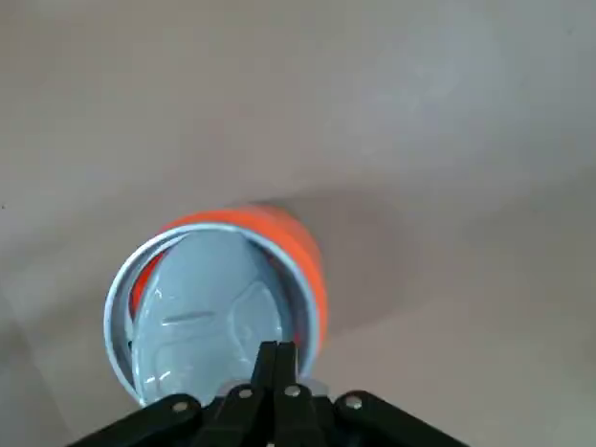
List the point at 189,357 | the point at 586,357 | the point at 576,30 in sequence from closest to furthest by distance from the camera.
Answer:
the point at 189,357 < the point at 576,30 < the point at 586,357

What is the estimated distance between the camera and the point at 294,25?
1.431 ft

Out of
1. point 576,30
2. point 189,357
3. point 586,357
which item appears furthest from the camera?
point 586,357

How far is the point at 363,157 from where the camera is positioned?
1.462 feet

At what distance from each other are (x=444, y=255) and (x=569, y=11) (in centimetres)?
31.0

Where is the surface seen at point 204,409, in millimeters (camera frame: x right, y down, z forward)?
(-28, 56, 110)

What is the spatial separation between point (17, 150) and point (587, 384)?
2.535 feet

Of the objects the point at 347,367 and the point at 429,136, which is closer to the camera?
the point at 429,136

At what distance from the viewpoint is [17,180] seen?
470 mm

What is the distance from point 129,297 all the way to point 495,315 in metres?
0.414

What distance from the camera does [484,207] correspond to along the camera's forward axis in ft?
1.451

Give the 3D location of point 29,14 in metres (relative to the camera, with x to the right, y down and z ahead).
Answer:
(-0.324, -0.252, 0.452)

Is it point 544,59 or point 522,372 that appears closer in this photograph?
point 544,59

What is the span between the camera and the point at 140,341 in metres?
0.277

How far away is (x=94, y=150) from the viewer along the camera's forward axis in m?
0.462

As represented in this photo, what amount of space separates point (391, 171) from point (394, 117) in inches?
2.53

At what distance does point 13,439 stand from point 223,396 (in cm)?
58.0

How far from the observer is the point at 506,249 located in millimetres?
445

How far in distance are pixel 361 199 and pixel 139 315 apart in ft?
0.915

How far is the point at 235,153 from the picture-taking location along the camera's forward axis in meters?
0.454

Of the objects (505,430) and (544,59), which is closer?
(544,59)

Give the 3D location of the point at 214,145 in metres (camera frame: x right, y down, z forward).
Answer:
(-0.101, -0.096, 0.454)

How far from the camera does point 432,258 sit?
451 mm
